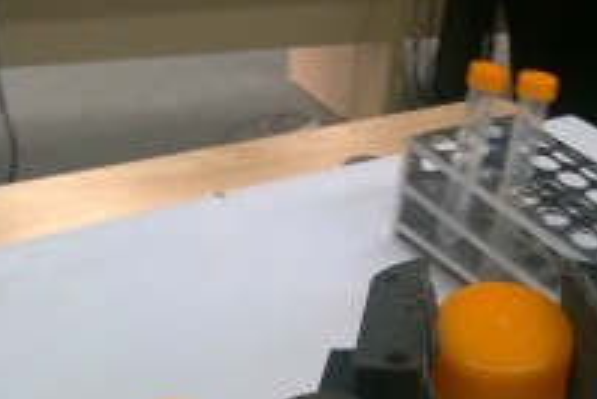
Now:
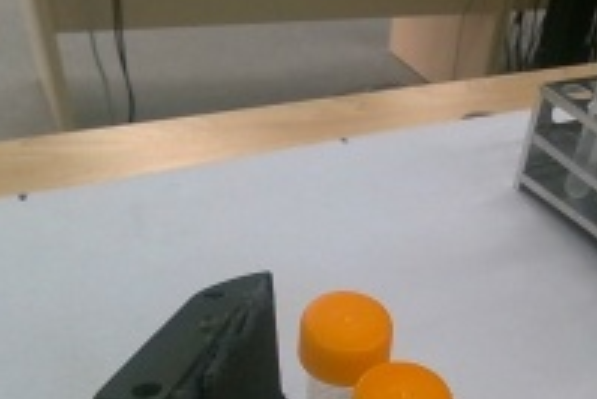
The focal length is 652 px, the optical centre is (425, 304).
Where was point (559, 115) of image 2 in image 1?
[427, 165]
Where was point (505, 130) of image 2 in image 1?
[384, 175]
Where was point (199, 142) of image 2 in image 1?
[69, 203]
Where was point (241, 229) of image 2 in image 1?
[110, 298]
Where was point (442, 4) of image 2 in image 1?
[336, 34]
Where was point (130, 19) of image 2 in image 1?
[6, 57]
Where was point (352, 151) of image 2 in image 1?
[229, 206]
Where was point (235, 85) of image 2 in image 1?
[128, 119]
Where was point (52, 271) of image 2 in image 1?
out of view
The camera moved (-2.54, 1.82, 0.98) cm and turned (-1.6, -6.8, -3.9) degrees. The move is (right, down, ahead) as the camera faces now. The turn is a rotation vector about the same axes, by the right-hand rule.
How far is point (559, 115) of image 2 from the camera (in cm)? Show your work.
Same point in image 1: (427, 165)
Lens distortion: small
With the camera's turn undone = (427, 165) rotated by (1.6, 6.8, 3.9) degrees = (515, 148)
Disparity in x = 515 − 559 = -44 px
Pixels from centre = 515 − 425 = 90 px
Depth = (focal length × move right − pixels from centre × move ahead) / disparity = (652 × (-2.54) − 90 × 0.98) / (-44) = (-1656.08 − 88.2) / (-44) = -1744.28 / (-44) = 39.6 cm
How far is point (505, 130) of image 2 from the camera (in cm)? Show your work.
Same point in image 1: (384, 175)
Lens distortion: small
With the camera's turn undone = (384, 175) rotated by (1.6, 6.8, 3.9) degrees = (471, 156)
Disparity in x = 471 − 505 = -34 px
Pixels from centre = 471 − 425 = 46 px
Depth = (focal length × move right − pixels from centre × move ahead) / disparity = (652 × (-2.54) − 46 × 0.98) / (-34) = (-1656.08 − 45.08) / (-34) = -1701.16 / (-34) = 50.0 cm
